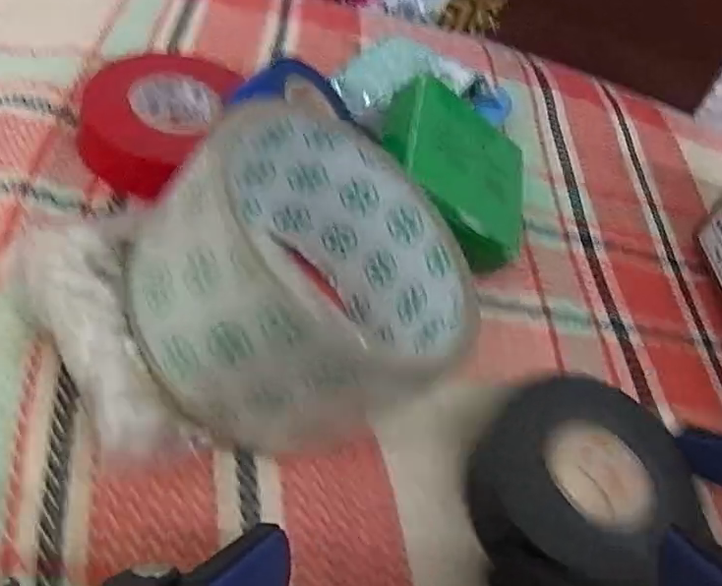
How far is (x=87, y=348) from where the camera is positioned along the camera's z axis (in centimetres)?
17.1

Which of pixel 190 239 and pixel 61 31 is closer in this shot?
pixel 190 239

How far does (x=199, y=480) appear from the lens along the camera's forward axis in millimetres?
179

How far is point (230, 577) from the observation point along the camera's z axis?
0.11 metres

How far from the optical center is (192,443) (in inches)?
7.13

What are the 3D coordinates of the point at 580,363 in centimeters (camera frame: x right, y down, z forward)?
(8.0, 2.5, 25.8)

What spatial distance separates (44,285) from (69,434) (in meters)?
0.04

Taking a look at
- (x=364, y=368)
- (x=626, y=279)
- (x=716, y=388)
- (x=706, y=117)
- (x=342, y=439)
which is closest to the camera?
(x=364, y=368)

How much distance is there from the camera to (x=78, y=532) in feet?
0.52

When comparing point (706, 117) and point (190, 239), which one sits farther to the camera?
point (706, 117)

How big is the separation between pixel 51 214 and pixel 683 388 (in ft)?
0.79

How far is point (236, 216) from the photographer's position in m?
0.16

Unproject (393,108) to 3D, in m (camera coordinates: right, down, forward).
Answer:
(0.011, -0.069, 0.269)

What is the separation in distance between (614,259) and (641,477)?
0.441 feet

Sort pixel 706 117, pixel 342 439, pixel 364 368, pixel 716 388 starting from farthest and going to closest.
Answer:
pixel 706 117 > pixel 716 388 > pixel 342 439 > pixel 364 368

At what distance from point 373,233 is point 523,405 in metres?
0.07

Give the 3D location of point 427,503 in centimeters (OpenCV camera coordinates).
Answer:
(1.8, 5.8, 19.5)

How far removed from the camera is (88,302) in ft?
0.58

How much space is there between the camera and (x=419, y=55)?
31.9cm

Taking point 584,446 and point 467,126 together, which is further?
point 467,126

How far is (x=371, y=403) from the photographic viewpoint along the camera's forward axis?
17.2 centimetres

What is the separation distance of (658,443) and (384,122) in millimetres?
150

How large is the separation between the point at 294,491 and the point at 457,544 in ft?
0.15
